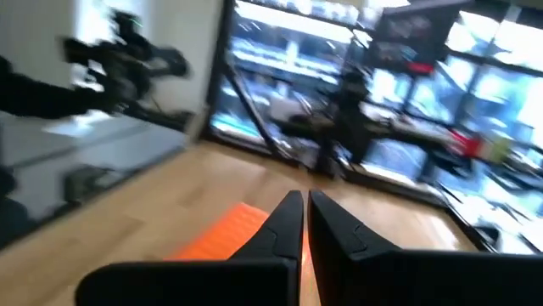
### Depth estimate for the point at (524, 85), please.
Approx. 3.05 m

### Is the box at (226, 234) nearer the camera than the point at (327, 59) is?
Yes

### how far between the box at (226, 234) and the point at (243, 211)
Approx. 0.06 m

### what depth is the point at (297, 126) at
Approx. 1.02 m

